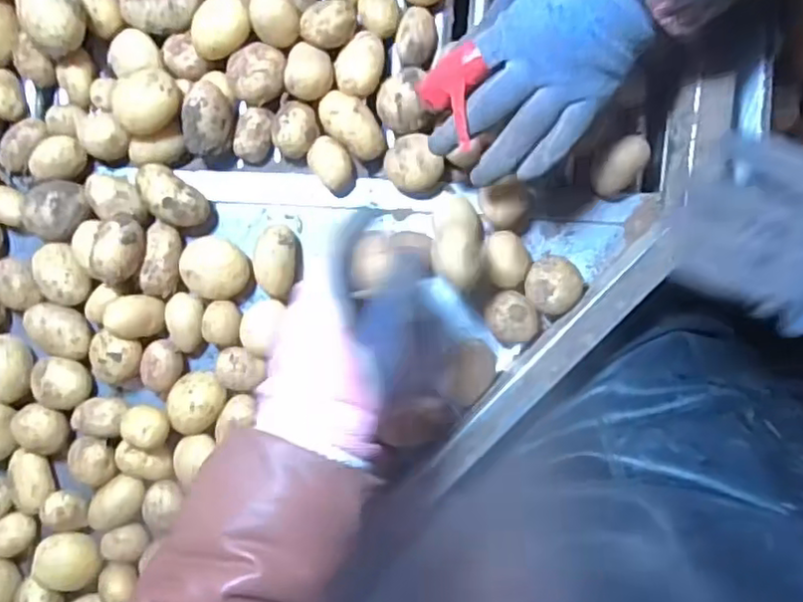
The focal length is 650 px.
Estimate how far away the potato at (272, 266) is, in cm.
52.0
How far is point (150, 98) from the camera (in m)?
0.480
